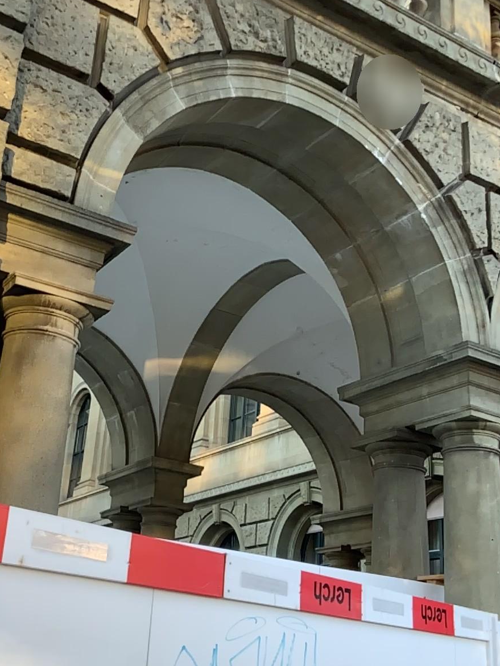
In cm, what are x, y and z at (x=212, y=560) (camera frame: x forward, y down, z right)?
(309, 77, -13)

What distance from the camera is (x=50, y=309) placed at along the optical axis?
4.34 meters

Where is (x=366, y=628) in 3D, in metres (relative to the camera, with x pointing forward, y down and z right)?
(3.95, 1.27, 0.50)

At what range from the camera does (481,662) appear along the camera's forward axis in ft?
16.3

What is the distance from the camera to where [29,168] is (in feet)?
14.2

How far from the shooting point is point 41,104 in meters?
4.51

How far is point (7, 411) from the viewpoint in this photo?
4.17 meters

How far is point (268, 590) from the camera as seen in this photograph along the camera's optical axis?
338 centimetres

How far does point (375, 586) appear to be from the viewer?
4049 mm

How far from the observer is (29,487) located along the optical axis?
408 centimetres

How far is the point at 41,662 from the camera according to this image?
2449 mm

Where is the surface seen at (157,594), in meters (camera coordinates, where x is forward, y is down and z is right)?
(2.90, 0.83, -0.30)
